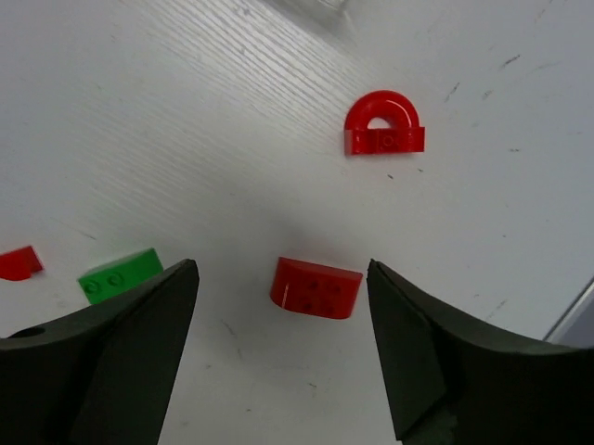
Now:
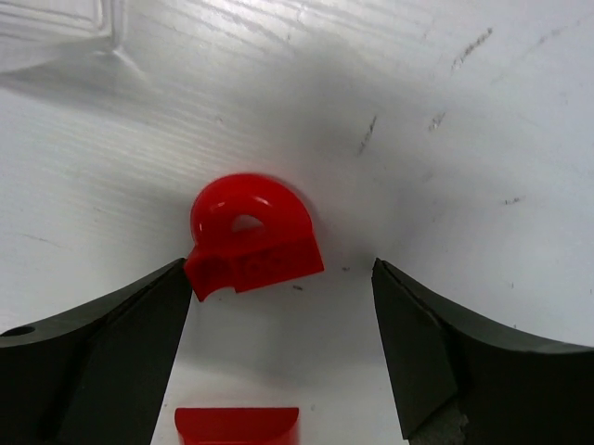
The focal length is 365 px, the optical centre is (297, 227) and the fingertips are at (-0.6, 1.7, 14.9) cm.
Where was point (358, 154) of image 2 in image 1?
[445, 101]
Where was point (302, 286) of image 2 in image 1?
[393, 176]
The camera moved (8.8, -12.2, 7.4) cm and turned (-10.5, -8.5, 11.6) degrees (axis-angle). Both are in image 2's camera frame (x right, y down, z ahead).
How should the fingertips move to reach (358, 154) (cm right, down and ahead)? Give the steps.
Match in image 1: (445, 101)
Lens distortion: small
Without the rotation = (445, 101) rotated by (10.5, 8.5, -11.6) degrees = (489, -32)
Shift in y = -32 - 154 = -186 px
Pixels from centre = -32 - 227 = -259 px
Depth = (focal length * move down - pixels from centre * move ahead) / shift = (365 * (-12.2) - (-259) * 7.4) / (-186) = (-4453 - (-1916.6)) / (-186) = -2536.4 / (-186) = 13.6 cm
Right of the camera = (x - centre x) * depth / focal length = (358 - 297) * 13.6 / 365 = 2.3 cm
Down from the camera = (y - centre y) * depth / focal length = (154 - 227) * 13.6 / 365 = -2.7 cm
Offset = (right, down, depth) - fingertips = (2.3, -2.7, 13.6) - (-0.6, 1.7, 14.9) = (2.9, -4.4, -1.3) cm
Between the fingers? no
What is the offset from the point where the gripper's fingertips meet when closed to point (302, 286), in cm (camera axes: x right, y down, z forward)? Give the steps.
Match in image 1: (393, 176)
Lens distortion: small
Without the rotation = (393, 176) rotated by (10.5, 8.5, -11.6) degrees = (439, 74)
Shift in y = 74 - 286 = -212 px
Pixels from centre = 74 - 227 = -153 px
Depth = (focal length * move down - pixels from centre * move ahead) / shift = (365 * (-12.2) - (-153) * 7.4) / (-212) = (-4453 - (-1132.2)) / (-212) = -3320.8 / (-212) = 15.7 cm
Right of the camera = (x - centre x) * depth / focal length = (302 - 297) * 15.7 / 365 = 0.2 cm
Down from the camera = (y - centre y) * depth / focal length = (286 - 227) * 15.7 / 365 = 2.5 cm
Offset = (right, down, depth) - fingertips = (0.2, 2.5, 15.7) - (-0.6, 1.7, 14.9) = (0.8, 0.8, 0.8) cm
Between the fingers? maybe
